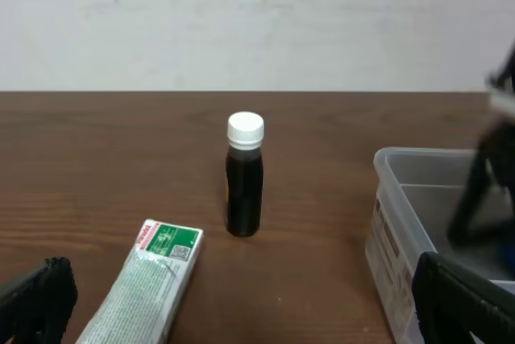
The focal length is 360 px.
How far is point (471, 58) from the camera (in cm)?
59.9
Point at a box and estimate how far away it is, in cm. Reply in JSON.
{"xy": [131, 321], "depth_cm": 23.1}
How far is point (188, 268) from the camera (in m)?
0.273
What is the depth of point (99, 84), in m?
0.606
